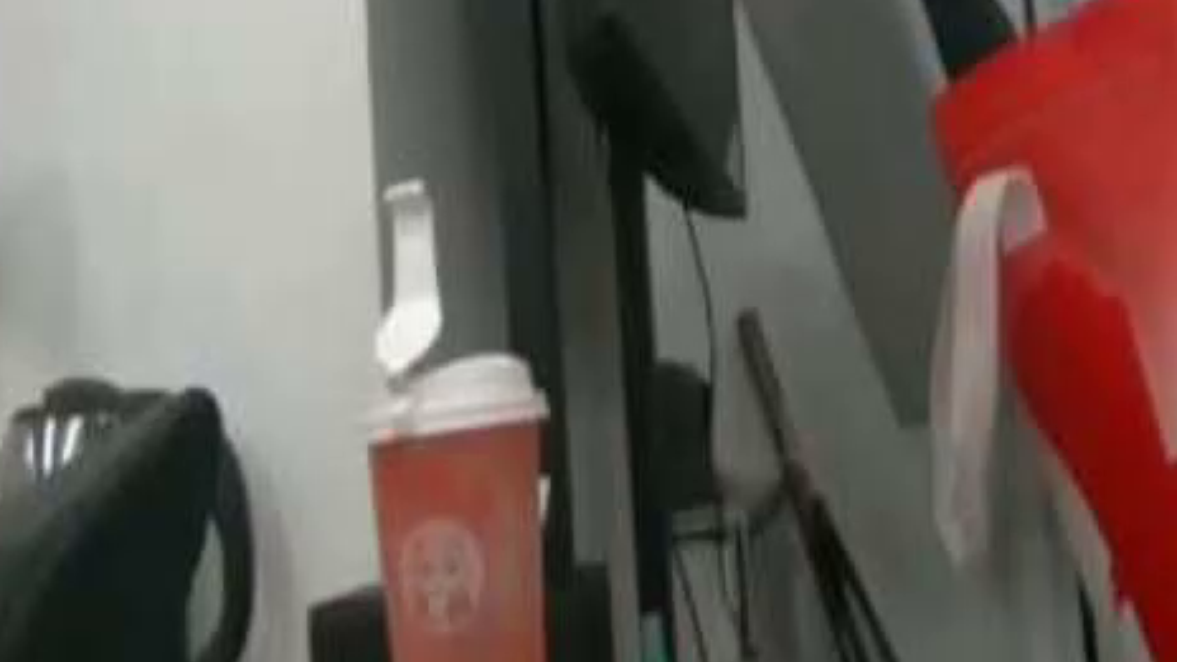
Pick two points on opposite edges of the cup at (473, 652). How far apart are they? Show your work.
Real size ≈ 6.8 cm
Edges: (391, 654), (543, 652)
Size in the image = √((543 − 391)² + (654 − 652)²) = 152 px
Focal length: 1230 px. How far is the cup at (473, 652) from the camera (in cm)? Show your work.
Distance = focal length × real size ÷ size in the image = 1230 × 6.8 ÷ 152 = 55.0 cm
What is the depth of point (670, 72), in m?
1.19
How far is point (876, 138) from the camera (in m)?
1.96
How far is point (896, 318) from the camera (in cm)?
215.2
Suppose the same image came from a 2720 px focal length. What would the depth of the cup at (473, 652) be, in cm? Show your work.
Distance = focal length × real size ÷ size in the image = 2720 × 6.8 ÷ 152 = 121.7 cm
